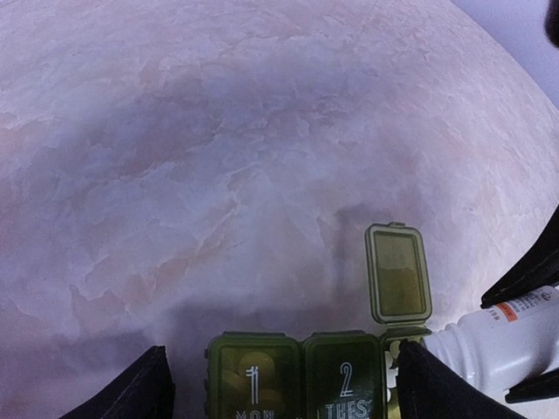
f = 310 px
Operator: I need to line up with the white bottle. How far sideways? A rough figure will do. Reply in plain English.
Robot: Centering the tool tip on the white bottle calls for a sideways translation of 7 cm right.
